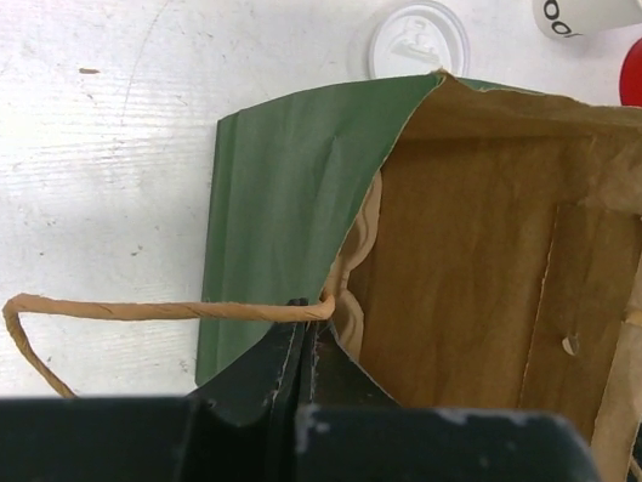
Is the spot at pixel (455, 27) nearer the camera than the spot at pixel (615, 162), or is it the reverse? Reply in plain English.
The spot at pixel (615, 162) is closer.
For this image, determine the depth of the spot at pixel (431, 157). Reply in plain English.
The spot at pixel (431, 157) sits about 26.3 centimetres away.
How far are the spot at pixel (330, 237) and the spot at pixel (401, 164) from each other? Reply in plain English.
Around 14.9 centimetres.
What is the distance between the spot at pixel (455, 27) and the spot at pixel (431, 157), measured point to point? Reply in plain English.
21.3 centimetres or so.
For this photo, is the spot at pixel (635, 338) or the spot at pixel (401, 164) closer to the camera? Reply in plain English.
It's the spot at pixel (635, 338).
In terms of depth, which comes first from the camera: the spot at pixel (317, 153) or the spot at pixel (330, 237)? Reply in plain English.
The spot at pixel (330, 237) is closer to the camera.
